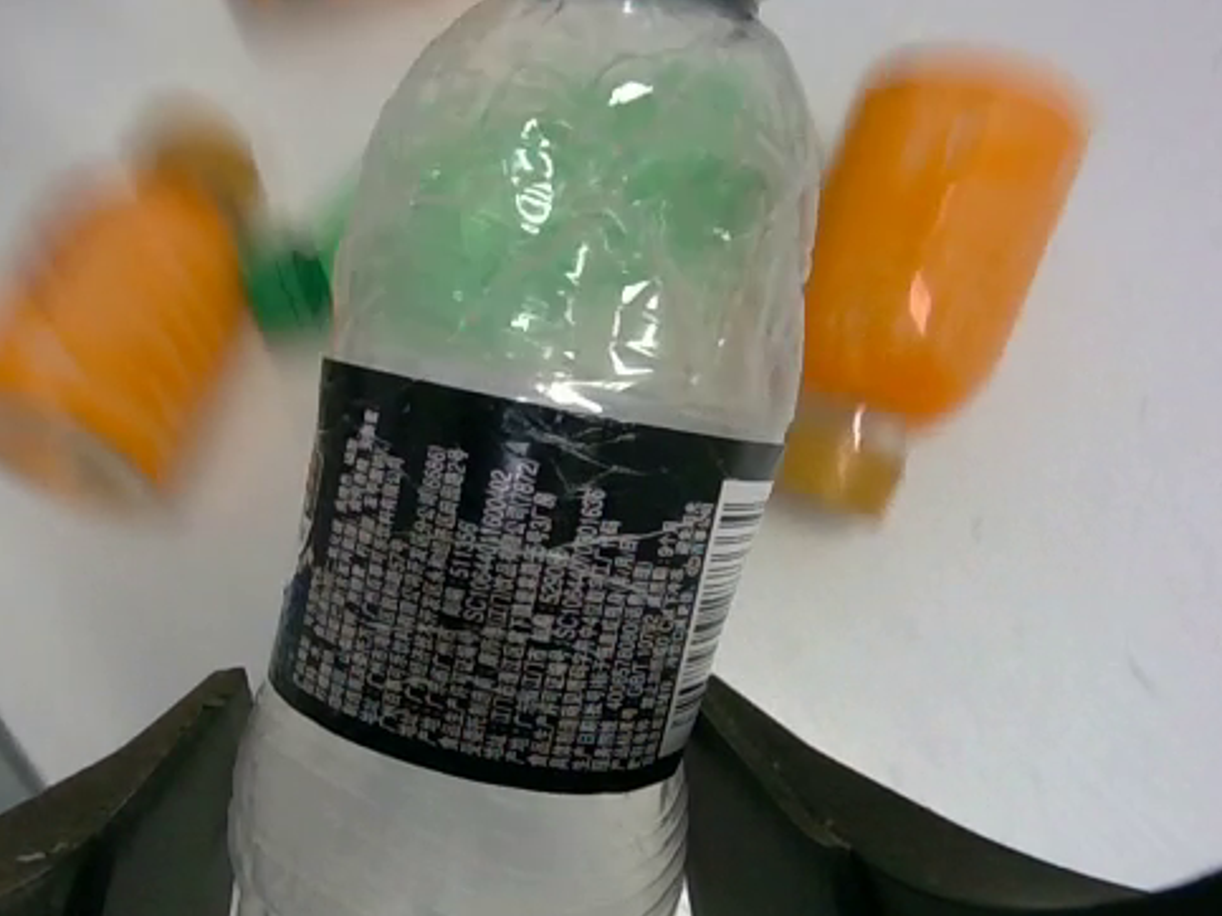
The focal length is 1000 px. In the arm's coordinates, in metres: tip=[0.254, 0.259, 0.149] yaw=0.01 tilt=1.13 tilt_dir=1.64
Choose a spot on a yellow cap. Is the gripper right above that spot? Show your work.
Yellow cap: at (846, 446)
Spot straight below the gripper: (459, 696)
Offset right in the image ≈ 0.092 m
Offset up in the image ≈ 0.080 m
Image right, in the arm's axes = (cos(yaw), sin(yaw)) = (cos(0.01), sin(0.01)) = (1.000, 0.010)
Image up, in the arm's axes = (-sin(yaw), cos(yaw)) = (-0.010, 1.000)
Move = offset right * image right + offset up * image up = 0.092 * (1.000, 0.010) + 0.080 * (-0.010, 1.000) = (0.091, 0.081) m
New position = tip + move = (0.254, 0.259) + (0.091, 0.081) = (0.345, 0.340) m
Length of the move = sqrt(0.091^2 + 0.081^2) = 0.122 m
Lined up (within 0.02 m)? 0.122 >= 0.02, so no
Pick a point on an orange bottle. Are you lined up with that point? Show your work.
Orange bottle: at (82, 380)
Spot straight below the gripper: (459, 696)
Offset right in the image ≈ -0.107 m
Offset up in the image ≈ 0.093 m
Image right, in the arm's axes = (cos(yaw), sin(yaw)) = (cos(0.01), sin(0.01)) = (1.000, 0.010)
Image up, in the arm's axes = (-sin(yaw), cos(yaw)) = (-0.010, 1.000)
Move = offset right * image right + offset up * image up = -0.107 * (1.000, 0.010) + 0.093 * (-0.010, 1.000) = (-0.108, 0.092) m
New position = tip + move = (0.254, 0.259) + (-0.108, 0.092) = (0.146, 0.351) m
Length of the move = sqrt((-0.108)^2 + 0.092^2) = 0.142 m
Lined up (within 0.02 m)? 0.142 >= 0.02, so no
